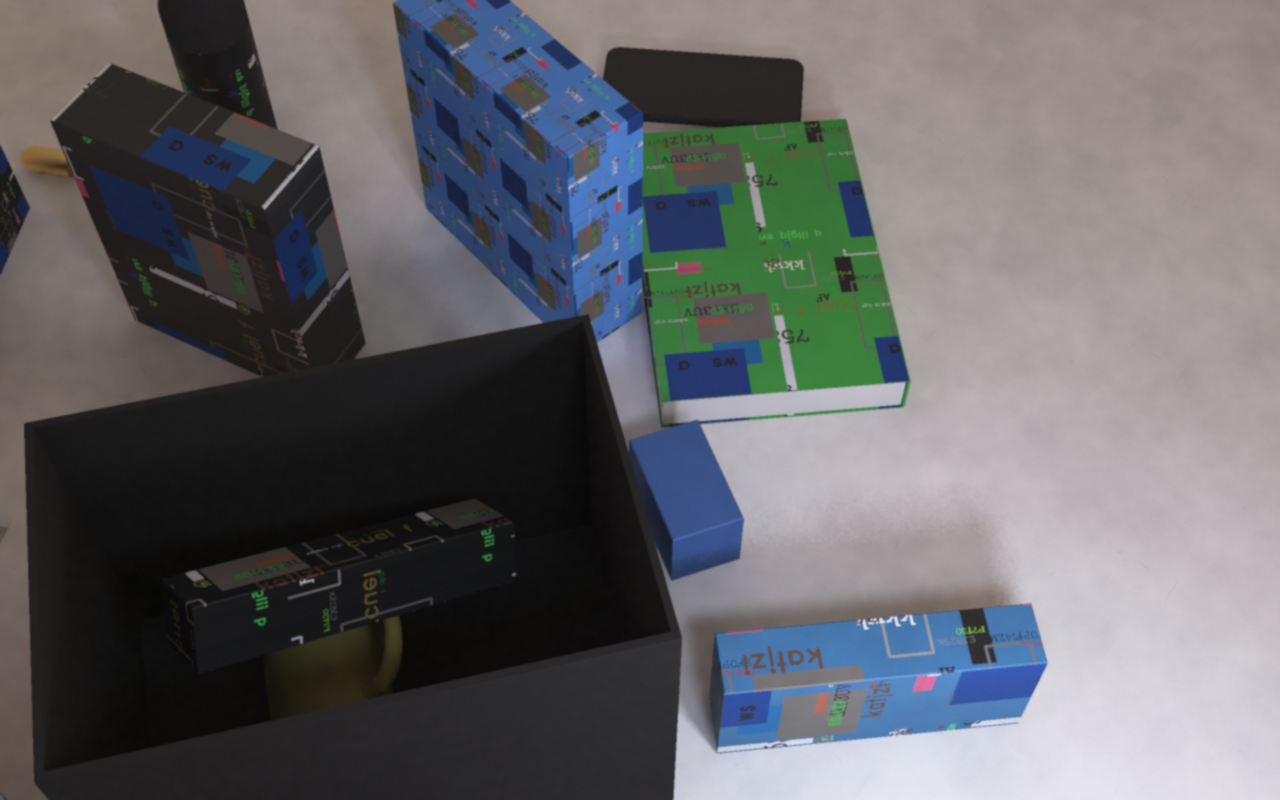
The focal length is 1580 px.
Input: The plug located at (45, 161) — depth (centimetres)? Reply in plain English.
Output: The plug located at (45, 161) has a depth from the camera of 120 cm.
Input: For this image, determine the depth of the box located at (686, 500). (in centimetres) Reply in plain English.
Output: From the viewpoint of this photo, the box located at (686, 500) is 99 cm away.
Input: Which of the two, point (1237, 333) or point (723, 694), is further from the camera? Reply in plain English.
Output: In terms of distance to the camera, between point (1237, 333) and point (723, 694) the larger belongs to point (1237, 333).
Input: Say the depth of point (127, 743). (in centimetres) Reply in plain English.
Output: In this image, the depth of point (127, 743) is roughly 89 cm.
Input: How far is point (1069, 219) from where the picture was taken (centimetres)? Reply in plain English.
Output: Measured from the camera, point (1069, 219) is 119 cm away.
